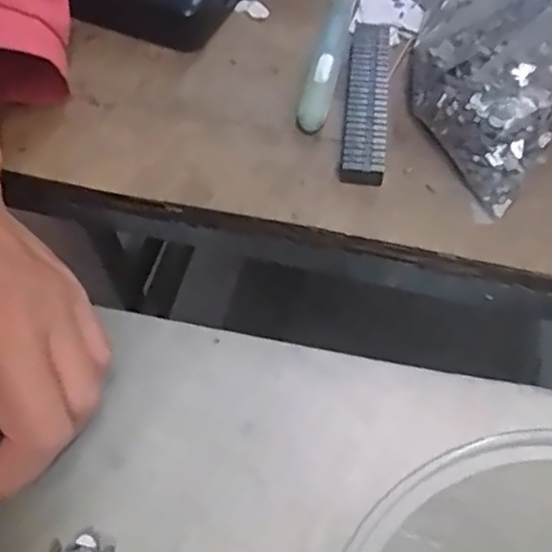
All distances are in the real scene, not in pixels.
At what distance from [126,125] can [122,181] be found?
1.38 inches

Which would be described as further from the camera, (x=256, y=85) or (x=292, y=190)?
(x=256, y=85)

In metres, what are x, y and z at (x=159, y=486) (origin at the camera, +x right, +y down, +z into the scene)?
(-0.043, 0.077, 0.250)

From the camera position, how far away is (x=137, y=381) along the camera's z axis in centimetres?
27.5

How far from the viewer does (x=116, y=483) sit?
25.1cm

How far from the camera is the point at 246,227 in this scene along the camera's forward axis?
0.291m

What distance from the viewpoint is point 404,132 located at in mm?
312

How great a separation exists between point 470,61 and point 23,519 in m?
0.255

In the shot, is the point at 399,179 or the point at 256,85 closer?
the point at 399,179

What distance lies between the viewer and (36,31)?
0.285m

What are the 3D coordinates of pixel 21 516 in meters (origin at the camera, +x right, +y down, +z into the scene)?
(-0.091, 0.085, 0.242)

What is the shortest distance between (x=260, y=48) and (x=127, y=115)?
0.263 feet

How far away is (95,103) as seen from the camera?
322 millimetres

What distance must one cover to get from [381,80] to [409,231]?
81 mm

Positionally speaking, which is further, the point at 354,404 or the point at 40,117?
the point at 40,117

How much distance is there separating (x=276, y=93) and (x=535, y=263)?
14.5 centimetres

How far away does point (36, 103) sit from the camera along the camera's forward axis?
31.5cm

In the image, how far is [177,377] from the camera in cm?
27.7

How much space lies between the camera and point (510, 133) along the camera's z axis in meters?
0.273

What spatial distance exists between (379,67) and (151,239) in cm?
13.7

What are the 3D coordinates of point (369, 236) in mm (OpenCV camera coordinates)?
(39, -17, 281)
